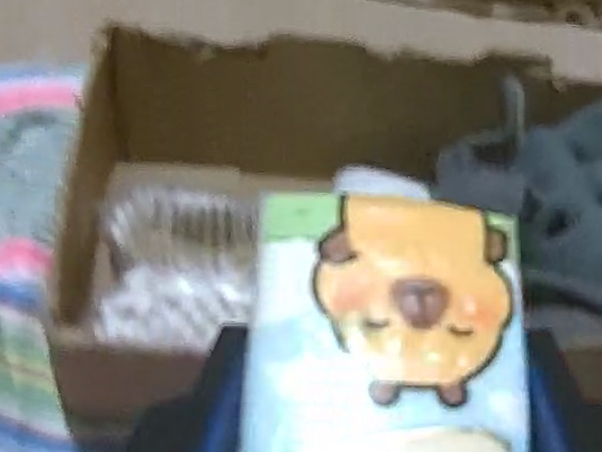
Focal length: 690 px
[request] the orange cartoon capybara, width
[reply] about 0.032 metres
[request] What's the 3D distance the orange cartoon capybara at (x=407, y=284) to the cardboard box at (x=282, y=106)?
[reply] about 0.169 metres
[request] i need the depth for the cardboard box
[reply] about 0.265 metres
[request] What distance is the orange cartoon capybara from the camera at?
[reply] about 0.108 metres
